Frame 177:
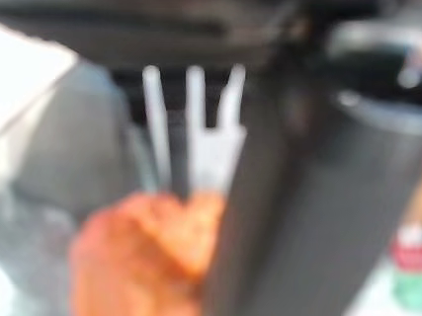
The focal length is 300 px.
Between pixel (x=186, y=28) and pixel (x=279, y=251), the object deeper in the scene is pixel (x=279, y=251).
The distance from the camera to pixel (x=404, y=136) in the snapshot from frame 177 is 6.3 cm.
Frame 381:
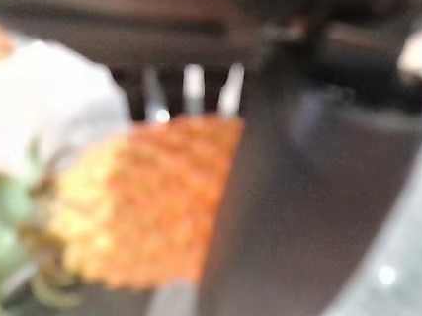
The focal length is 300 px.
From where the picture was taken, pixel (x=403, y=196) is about 6.9 cm away.
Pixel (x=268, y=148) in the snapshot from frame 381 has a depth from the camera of 6.8 cm.
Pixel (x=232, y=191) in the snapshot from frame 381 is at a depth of 8.8 cm.
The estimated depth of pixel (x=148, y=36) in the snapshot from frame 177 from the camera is 6.1 cm.
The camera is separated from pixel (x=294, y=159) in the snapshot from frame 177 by 7.4 cm.
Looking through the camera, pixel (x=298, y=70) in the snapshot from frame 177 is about 6.9 cm away.
